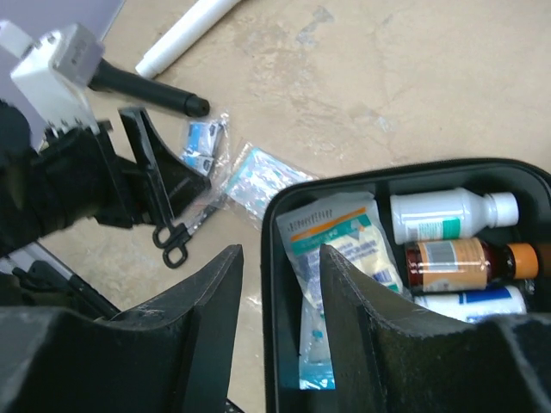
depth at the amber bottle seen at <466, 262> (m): 0.27
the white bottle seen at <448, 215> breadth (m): 0.04
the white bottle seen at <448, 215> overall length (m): 0.10
